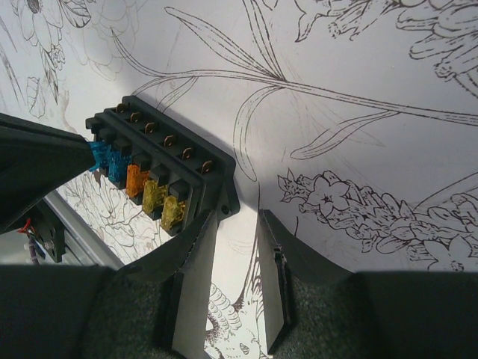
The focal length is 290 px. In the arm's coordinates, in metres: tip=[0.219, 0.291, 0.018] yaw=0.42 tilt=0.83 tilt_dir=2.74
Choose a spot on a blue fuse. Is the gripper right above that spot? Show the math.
Blue fuse: pixel (118, 162)
Where the gripper would land: (247, 207)
Gap right in the picture ~ -0.066 m
Gap up in the picture ~ 0.022 m
Picture right, in the arm's axes = (cos(yaw), sin(yaw)) = (cos(0.42), sin(0.42)) = (0.913, 0.408)
Picture up, in the arm's axes = (-sin(yaw), cos(yaw)) = (-0.408, 0.913)
Move = gap right * picture right + gap up * picture up = -0.066 * (0.913, 0.408) + 0.022 * (-0.408, 0.913) = (-0.069, -0.007) m
New position = tip + move = (0.219, 0.291) + (-0.069, -0.007) = (0.150, 0.284) m
Length of the move = sqrt((-0.069)**2 + (-0.007)**2) = 0.069 m
Lined up (within 0.02 m)? 0.069 >= 0.02, so no
